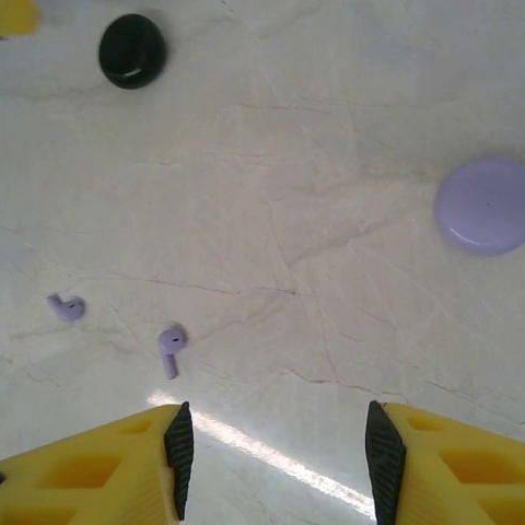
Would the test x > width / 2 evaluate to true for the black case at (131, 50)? No
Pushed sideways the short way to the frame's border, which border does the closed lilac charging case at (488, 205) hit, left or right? Right
